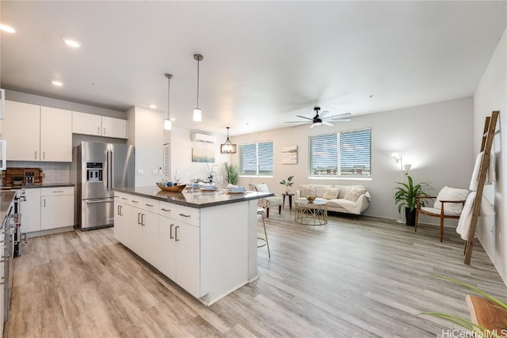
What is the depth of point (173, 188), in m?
2.866
